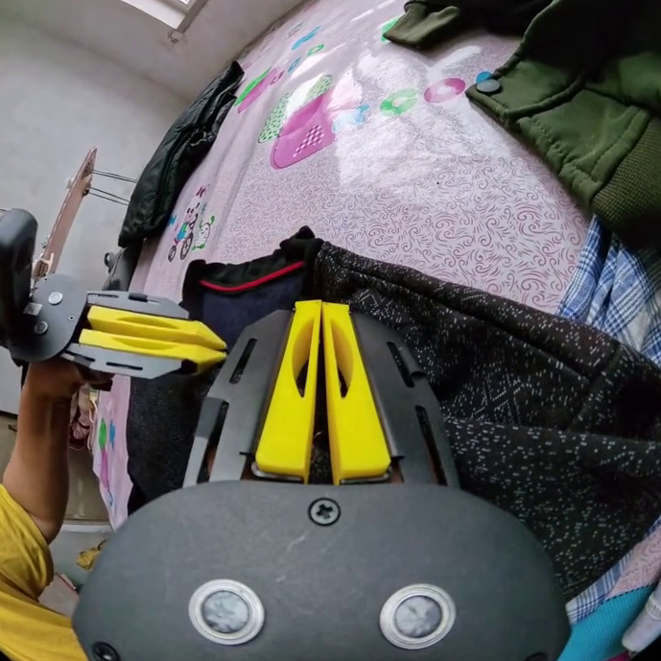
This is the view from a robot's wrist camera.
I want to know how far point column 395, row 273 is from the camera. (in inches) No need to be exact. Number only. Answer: 6
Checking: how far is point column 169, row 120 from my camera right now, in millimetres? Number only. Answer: 1221
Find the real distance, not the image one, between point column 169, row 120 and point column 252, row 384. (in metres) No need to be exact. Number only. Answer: 2.06
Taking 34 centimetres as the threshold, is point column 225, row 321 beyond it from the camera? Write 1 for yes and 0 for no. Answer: 0
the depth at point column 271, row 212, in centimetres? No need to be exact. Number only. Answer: 25
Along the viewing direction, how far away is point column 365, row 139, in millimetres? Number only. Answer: 192
